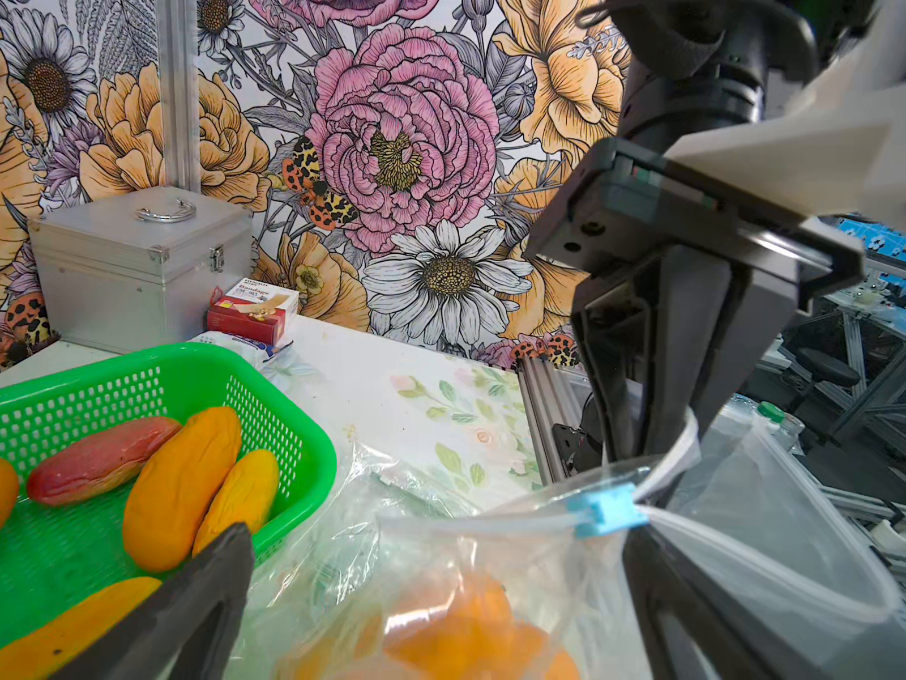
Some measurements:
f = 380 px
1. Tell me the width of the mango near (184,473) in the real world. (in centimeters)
6.7
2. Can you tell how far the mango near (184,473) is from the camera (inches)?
14.0
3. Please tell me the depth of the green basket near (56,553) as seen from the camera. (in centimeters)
32.5
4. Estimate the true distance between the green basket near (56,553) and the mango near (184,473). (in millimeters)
109
